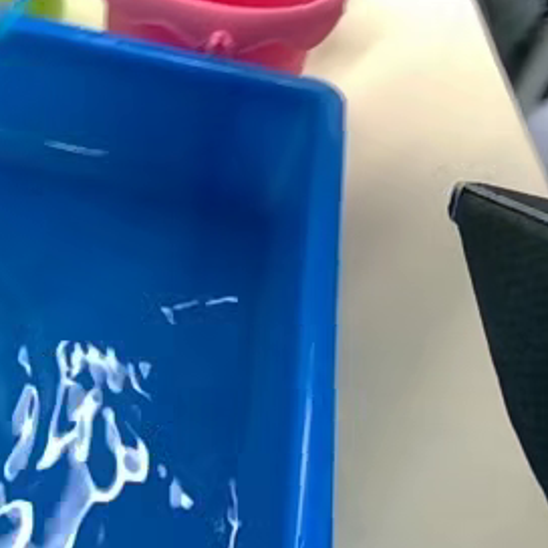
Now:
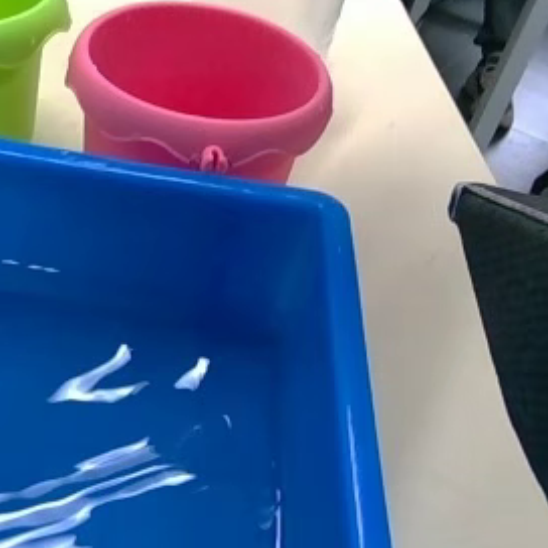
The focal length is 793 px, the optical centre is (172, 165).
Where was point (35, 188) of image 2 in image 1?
[49, 60]
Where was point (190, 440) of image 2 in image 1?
[178, 302]
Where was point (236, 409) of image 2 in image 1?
[225, 281]
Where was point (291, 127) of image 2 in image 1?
[299, 19]
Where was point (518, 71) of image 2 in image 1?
out of view
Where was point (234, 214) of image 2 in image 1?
[236, 96]
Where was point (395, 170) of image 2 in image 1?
[416, 88]
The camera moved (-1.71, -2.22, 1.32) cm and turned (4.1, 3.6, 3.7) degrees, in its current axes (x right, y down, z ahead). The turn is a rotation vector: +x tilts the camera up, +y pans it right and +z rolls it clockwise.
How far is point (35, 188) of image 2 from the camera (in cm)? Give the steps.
Match in image 1: (49, 60)
Lens distortion: small
Corrected for the turn = (49, 60) rotated by (-4.1, -3.6, -3.7) degrees = (-6, 126)
Shift in y = 126 - 188 = -62 px
Pixels from centre = 126 - 165 = -39 px
Depth = (focal length · move down - pixels from centre · move ahead) / shift = (793 · (-2.22) - (-39) · 1.32) / (-62) = (-1760.46 - (-51.48)) / (-62) = -1708.98 / (-62) = 27.6 cm
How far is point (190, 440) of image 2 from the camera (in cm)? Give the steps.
Match in image 1: (178, 302)
Lens distortion: small
Corrected for the turn = (178, 302) rotated by (-4.1, -3.6, -3.7) degrees = (139, 362)
Shift in y = 362 - 440 = -78 px
Pixels from centre = 362 - 165 = 197 px
Depth = (focal length · move down - pixels from centre · move ahead) / shift = (793 · (-2.22) - 197 · 1.32) / (-78) = (-1760.46 - 260.04) / (-78) = -2020.5 / (-78) = 25.9 cm
